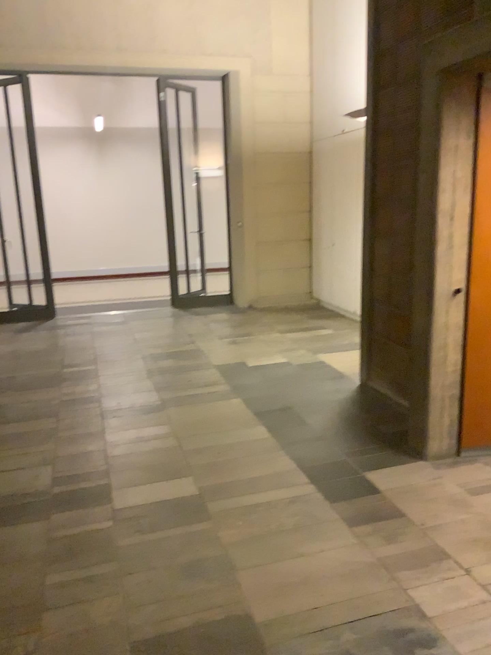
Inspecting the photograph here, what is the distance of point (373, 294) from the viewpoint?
4.12 meters

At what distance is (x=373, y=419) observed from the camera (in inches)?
147

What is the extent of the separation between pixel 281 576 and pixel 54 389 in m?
2.86

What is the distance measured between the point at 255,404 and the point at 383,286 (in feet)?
4.24

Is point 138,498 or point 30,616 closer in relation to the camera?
point 30,616

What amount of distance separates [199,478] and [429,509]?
121 cm

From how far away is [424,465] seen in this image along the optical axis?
3076 mm

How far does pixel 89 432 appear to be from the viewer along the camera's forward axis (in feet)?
11.9

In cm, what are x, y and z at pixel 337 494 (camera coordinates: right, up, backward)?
(48, -90, -281)

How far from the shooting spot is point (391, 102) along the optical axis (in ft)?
12.1

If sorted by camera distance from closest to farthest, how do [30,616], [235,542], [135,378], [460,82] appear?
1. [30,616]
2. [235,542]
3. [460,82]
4. [135,378]

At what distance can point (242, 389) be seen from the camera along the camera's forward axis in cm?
438

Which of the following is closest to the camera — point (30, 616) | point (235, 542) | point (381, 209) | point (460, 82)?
point (30, 616)

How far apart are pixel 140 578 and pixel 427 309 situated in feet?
6.41

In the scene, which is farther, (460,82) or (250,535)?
(460,82)

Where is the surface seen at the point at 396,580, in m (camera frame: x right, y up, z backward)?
(0.60, -1.03, -2.15)

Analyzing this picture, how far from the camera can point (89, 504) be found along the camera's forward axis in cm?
278

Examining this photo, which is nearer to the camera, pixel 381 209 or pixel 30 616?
pixel 30 616

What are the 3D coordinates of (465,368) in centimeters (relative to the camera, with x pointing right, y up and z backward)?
(128, -28, -314)

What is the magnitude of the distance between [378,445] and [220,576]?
1500mm

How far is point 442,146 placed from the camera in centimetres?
281

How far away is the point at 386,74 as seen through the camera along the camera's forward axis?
3.70 meters

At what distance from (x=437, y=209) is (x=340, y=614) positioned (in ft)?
6.53
